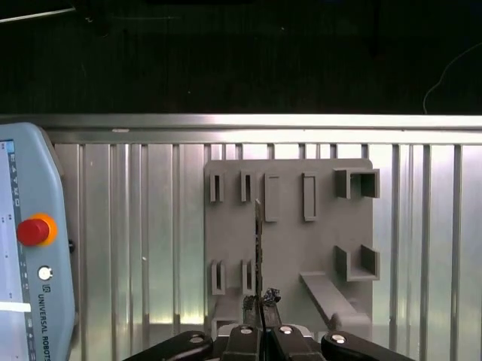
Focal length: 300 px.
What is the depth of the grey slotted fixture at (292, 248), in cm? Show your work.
True size: about 19.9 cm
Endpoints: (205, 248), (371, 248)
Size in the image = 371 - 205 = 166 px
Distance from the camera = focal length * true size / size in the image = 300 * 19.9 / 166 = 36.0 cm
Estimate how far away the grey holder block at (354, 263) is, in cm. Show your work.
True size: about 5.0 cm
Endpoints: (335, 264), (380, 262)
Size in the image = sqrt((380 - 335)^2 + (264 - 262)^2) = 45 px
Distance from the camera = focal length * true size / size in the image = 300 * 5.0 / 45 = 33.3 cm
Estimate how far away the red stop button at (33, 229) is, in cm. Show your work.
True size: about 2.8 cm
Endpoints: (33, 219), (33, 245)
Size in the image = 245 - 219 = 26 px
Distance from the camera = focal length * true size / size in the image = 300 * 2.8 / 26 = 32.3 cm
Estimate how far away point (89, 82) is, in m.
1.180
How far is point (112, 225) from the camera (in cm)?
37.6
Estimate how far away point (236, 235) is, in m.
0.372
